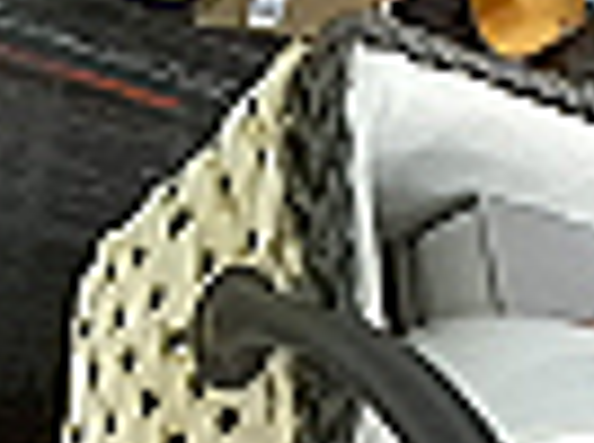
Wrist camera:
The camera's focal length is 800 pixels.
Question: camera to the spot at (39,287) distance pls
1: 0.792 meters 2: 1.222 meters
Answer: 1

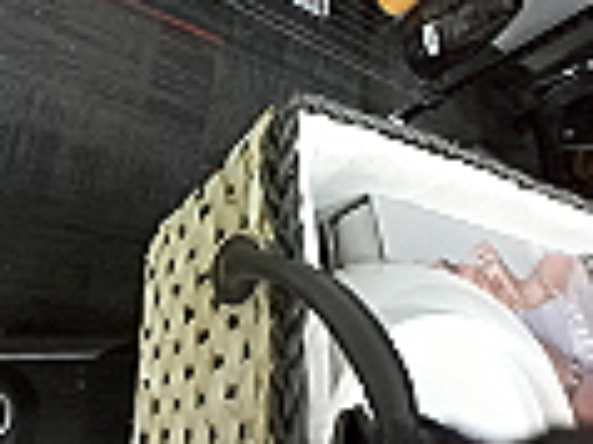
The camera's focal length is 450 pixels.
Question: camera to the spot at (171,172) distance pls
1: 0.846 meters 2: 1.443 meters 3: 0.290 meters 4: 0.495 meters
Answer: 1

